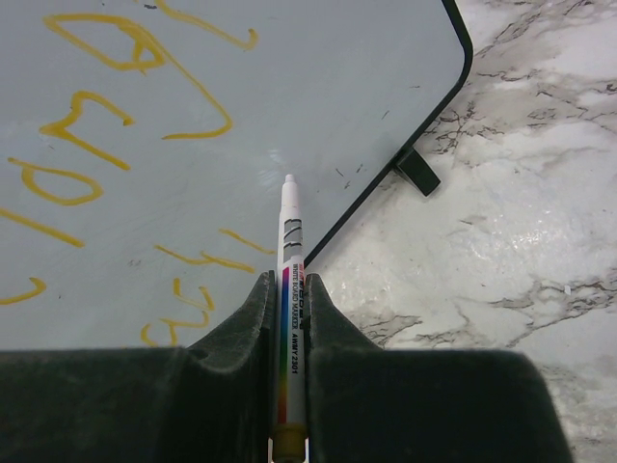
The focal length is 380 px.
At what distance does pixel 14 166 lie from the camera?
0.136m

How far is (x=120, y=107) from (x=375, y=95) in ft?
0.397

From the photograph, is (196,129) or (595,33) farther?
(595,33)

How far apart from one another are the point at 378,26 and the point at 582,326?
182mm

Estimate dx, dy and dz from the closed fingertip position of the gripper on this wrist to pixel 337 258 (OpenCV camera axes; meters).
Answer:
(0.024, -0.004, 0.106)

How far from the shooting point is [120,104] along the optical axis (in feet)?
0.464

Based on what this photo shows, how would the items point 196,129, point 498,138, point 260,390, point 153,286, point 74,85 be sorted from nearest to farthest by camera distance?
point 260,390
point 74,85
point 196,129
point 153,286
point 498,138

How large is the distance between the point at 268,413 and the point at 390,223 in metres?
0.170

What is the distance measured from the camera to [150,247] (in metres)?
0.182

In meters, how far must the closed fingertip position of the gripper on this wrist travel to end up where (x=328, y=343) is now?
0.066

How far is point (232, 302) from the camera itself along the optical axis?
230 millimetres

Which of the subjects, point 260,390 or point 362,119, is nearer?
point 260,390

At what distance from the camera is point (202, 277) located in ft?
0.682

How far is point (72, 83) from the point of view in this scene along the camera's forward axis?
13.1 cm

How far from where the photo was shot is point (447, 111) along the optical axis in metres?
0.241

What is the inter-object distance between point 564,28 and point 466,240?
13.8cm

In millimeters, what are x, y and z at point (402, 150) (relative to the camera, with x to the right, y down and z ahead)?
(54, -50, 226)

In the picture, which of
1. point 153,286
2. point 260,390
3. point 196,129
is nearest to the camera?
point 260,390

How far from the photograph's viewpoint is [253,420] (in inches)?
2.84

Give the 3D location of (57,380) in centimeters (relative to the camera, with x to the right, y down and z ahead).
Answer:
(-2.3, 1.3, 3.4)

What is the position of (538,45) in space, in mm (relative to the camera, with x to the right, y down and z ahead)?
(136, -113, 224)

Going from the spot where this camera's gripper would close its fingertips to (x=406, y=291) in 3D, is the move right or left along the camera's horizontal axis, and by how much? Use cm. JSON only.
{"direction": "right", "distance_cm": 6.4}

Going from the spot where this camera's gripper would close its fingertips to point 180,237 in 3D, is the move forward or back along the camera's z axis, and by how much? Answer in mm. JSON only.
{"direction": "forward", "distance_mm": 38}

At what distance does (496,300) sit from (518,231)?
4.1 centimetres

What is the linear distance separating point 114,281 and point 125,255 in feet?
0.052

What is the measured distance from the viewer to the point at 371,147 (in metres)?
0.214

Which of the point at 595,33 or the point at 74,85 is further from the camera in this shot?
the point at 595,33
